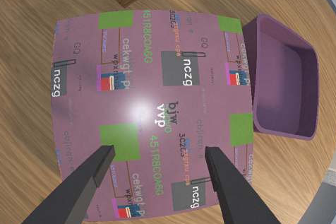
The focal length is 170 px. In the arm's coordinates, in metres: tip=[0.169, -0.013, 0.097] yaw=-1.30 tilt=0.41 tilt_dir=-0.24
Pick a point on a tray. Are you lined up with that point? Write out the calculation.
Tray: at (282, 79)
Spot straight below the gripper: (154, 144)
Error right in the picture ≈ 0.215 m
Error up in the picture ≈ 0.086 m
Picture right, in the arm's axes = (cos(yaw), sin(yaw)) = (cos(-1.30), sin(-1.30)) = (0.267, -0.964)
Picture up, in the arm's axes = (-sin(yaw), cos(yaw)) = (0.964, 0.267)
Move = error right * picture right + error up * picture up = 0.215 * (0.267, -0.964) + 0.086 * (0.964, 0.267) = (0.140, -0.184) m
Target = tip + move = (0.169, -0.013) + (0.140, -0.184) = (0.309, -0.197) m
Distance to move = sqrt(0.140^2 + (-0.184)^2) = 0.231 m
Lined up (within 0.02 m)? 0.231 >= 0.02, so no
